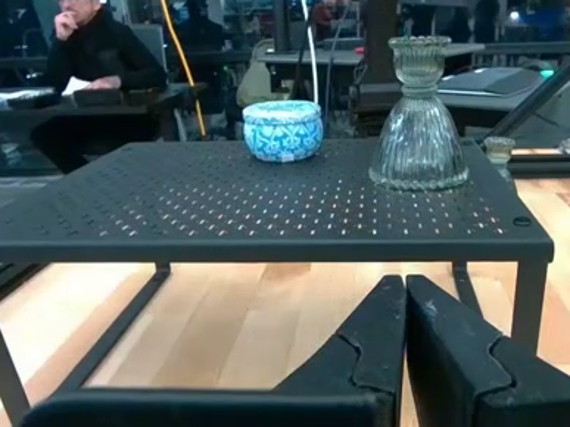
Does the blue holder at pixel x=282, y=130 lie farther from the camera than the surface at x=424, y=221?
Yes
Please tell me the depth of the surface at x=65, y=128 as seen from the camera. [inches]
Looks like 90.4 in.
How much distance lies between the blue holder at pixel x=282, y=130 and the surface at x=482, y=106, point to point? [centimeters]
Around 82.1 cm.
